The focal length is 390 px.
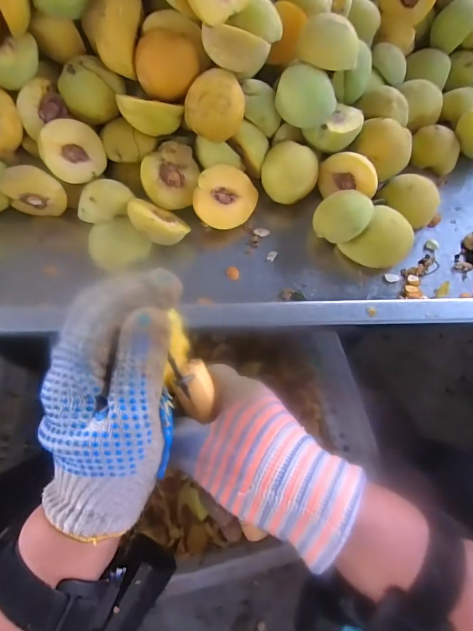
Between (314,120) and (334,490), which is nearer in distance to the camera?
(334,490)

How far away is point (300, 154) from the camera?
384 mm

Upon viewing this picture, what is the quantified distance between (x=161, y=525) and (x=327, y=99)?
1.729 ft

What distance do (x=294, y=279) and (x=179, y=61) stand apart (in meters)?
0.226

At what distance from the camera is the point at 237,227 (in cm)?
40.5

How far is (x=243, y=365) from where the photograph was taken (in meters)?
0.584

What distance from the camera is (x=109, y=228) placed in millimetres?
382

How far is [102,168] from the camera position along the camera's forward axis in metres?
0.401

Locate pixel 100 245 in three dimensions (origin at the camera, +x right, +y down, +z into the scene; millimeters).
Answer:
(-135, -70, 386)

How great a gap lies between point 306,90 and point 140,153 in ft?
0.568

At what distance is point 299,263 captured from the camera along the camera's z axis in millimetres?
394

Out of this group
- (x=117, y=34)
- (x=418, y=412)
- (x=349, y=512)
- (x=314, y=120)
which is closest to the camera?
(x=349, y=512)

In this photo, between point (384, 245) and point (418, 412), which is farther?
point (418, 412)

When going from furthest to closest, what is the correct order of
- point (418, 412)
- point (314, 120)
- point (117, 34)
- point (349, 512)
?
point (418, 412)
point (314, 120)
point (117, 34)
point (349, 512)

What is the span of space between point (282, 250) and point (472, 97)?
0.970 feet

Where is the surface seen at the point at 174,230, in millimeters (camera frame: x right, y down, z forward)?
(-60, -81, 369)

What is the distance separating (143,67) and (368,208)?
9.62 inches

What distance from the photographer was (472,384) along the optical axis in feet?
2.416

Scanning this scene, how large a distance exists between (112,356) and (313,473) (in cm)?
12.1

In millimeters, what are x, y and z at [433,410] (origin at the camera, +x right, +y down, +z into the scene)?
(370, 179, 727)

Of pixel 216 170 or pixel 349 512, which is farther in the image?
pixel 216 170

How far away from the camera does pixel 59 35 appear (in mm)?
367

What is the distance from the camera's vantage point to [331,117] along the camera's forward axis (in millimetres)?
383
